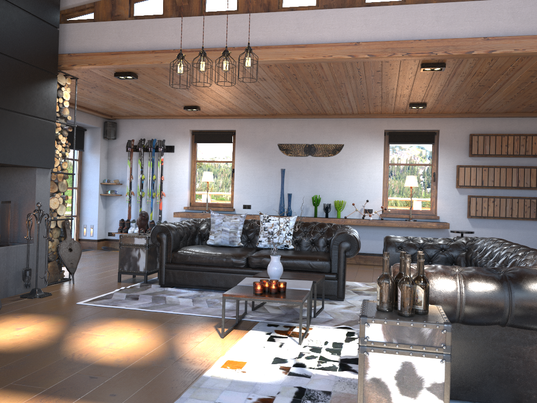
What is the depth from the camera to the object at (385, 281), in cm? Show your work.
Opposite edges: (386, 251), (385, 311)
Actual span parallel to the image plane ≈ 29.4 cm
Apparent span = √((386 - 385)² + (311 - 251)²) = 60 px
Focal length ≈ 460 px
Distance from the camera = focal length × actual span / apparent span = 460 × 29.4 / 60 = 225.4 cm
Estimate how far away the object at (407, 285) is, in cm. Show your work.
Opposite edges: (406, 254), (406, 316)
Actual span parallel to the image plane ≈ 29.5 cm
Apparent span = 316 - 254 = 62 px
Distance from the camera = focal length × actual span / apparent span = 460 × 29.5 / 62 = 218.9 cm
